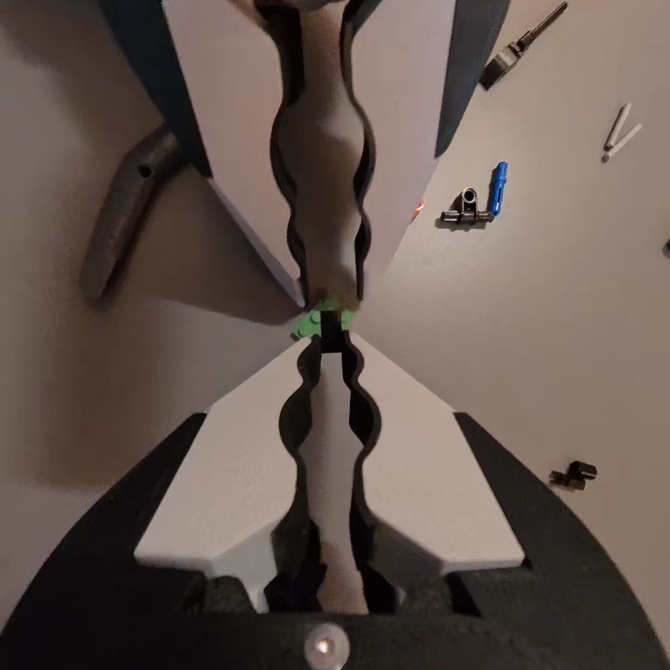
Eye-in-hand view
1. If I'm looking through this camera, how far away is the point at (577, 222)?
~19.8 centimetres
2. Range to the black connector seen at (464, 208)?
~18.8 centimetres
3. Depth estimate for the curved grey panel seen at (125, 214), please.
~16.7 centimetres
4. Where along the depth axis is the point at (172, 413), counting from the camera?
~16.4 centimetres
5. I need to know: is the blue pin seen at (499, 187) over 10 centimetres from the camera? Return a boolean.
true
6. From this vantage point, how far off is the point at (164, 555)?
~6.0 centimetres
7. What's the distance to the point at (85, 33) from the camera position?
~18.4 centimetres
